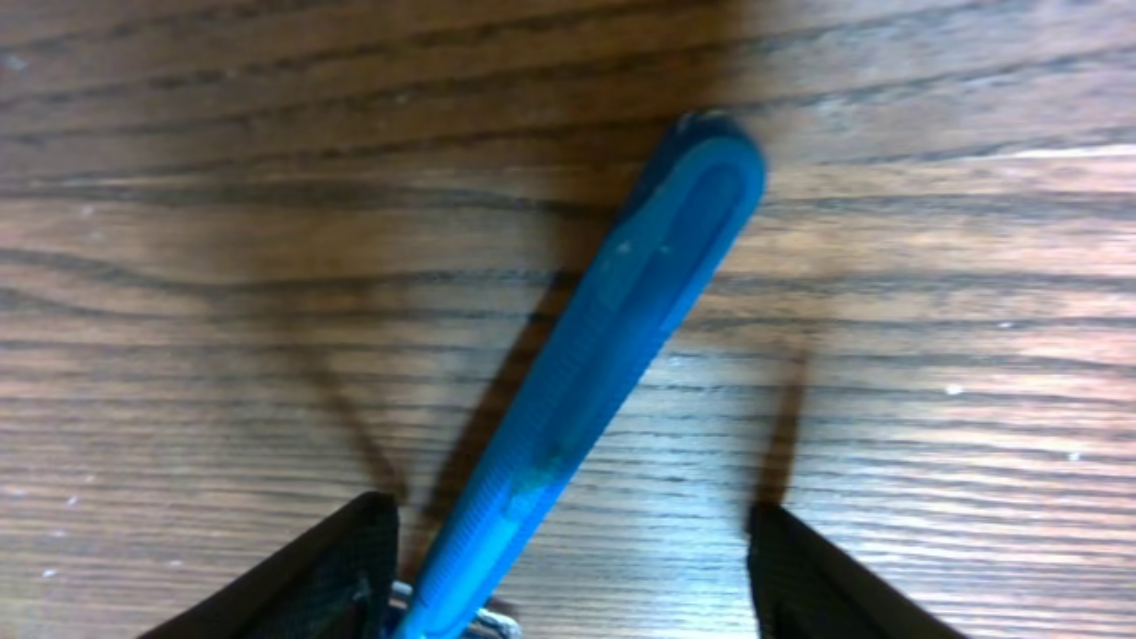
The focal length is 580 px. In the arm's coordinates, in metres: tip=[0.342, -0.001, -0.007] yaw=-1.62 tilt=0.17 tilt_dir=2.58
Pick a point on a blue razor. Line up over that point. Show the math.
Blue razor: pixel (693, 203)
Spot straight below the gripper: (566, 508)
Error right in the image ≈ 0.013 m
Error up in the image ≈ 0.059 m
Image right, in the arm's axes = (cos(yaw), sin(yaw)) = (cos(-1.62), sin(-1.62)) = (-0.049, -0.999)
Image up, in the arm's axes = (-sin(yaw), cos(yaw)) = (0.999, -0.049)
Move = error right · image right + error up · image up = 0.013 · (-0.049, -0.999) + 0.059 · (0.999, -0.049) = (0.058, -0.016) m
New position = tip + move = (0.342, -0.001) + (0.058, -0.016) = (0.400, -0.017) m
Length of the move = √(0.058² + (-0.016)²) = 0.060 m
Lined up to begin with (within 0.02 m)? 0.060 ≥ 0.02, so no
